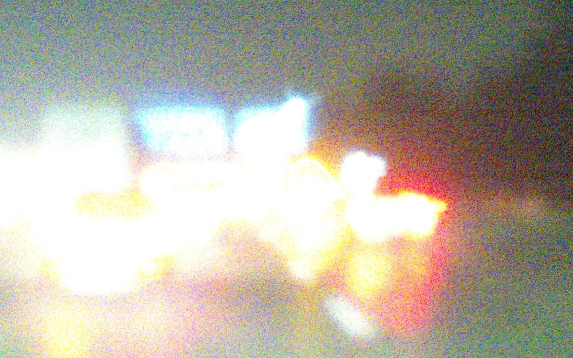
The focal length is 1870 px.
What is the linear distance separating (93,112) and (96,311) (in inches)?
1397

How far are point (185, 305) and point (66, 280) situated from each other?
1439 millimetres

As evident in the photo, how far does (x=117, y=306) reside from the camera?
2184 centimetres

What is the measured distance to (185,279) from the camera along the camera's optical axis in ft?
72.6

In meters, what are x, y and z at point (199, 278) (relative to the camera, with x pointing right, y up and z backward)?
(-1.04, -1.18, -22.19)

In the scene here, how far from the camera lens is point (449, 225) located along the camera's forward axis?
139ft

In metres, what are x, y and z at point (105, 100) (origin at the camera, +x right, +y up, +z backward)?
(-5.50, 2.36, -56.87)

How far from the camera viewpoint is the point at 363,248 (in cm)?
4243

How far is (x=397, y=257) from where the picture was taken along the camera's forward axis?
42.3m

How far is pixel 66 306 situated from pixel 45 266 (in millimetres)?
530

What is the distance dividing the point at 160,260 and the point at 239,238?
23596 mm

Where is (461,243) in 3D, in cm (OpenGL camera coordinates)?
(393, -144, -4222)

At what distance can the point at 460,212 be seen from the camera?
42408 millimetres

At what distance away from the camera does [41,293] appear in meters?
21.8

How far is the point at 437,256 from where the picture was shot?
42.3m

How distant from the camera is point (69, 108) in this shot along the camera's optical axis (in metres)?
56.8

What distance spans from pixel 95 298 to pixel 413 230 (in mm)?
21158
